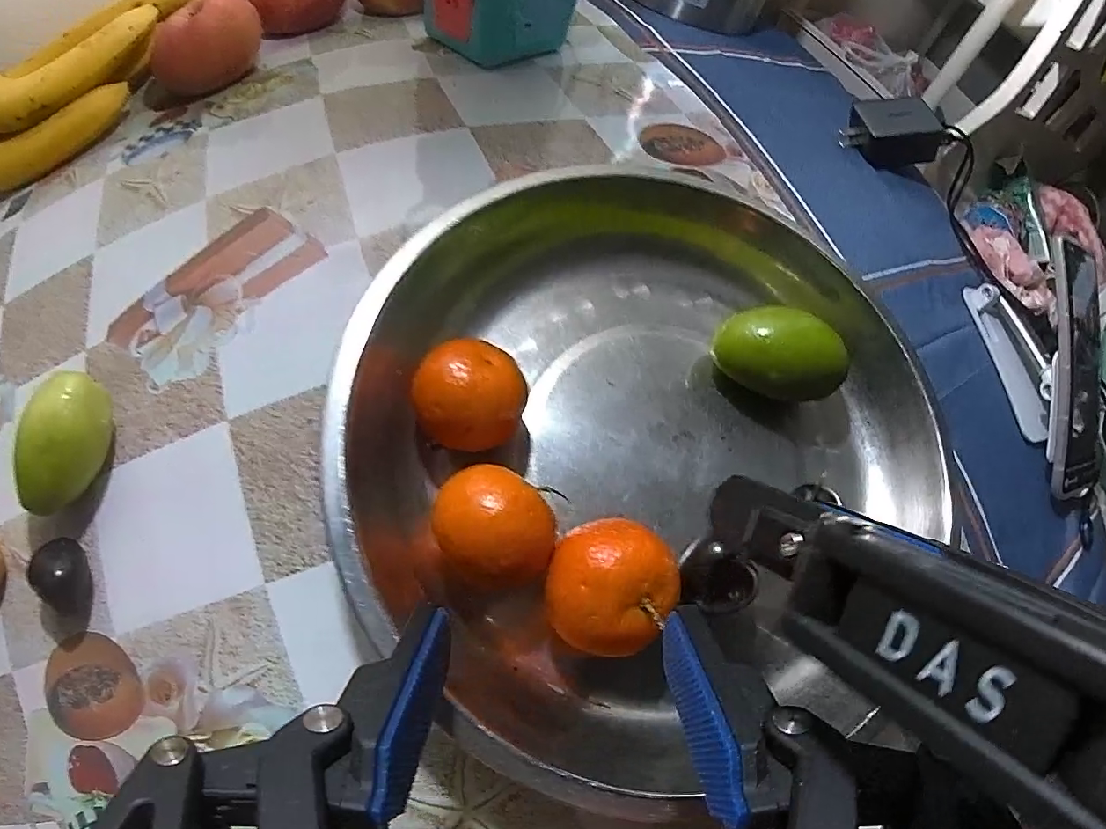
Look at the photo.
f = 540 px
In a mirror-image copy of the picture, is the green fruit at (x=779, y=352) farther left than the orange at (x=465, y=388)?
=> yes
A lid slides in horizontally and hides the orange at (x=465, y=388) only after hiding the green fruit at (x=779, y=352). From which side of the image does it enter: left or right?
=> right
